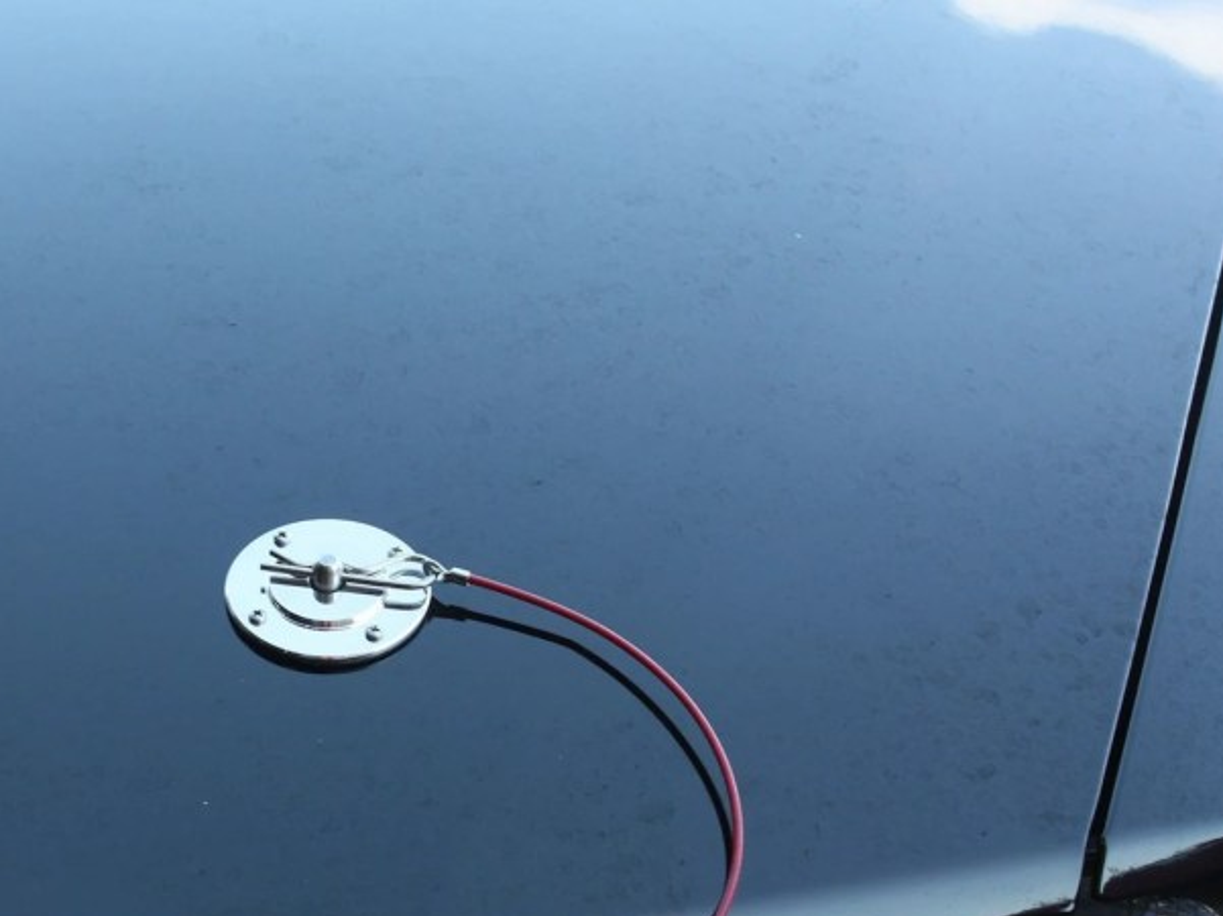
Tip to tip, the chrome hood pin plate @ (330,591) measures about 2.6 in.
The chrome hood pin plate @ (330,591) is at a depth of 35.9 in.
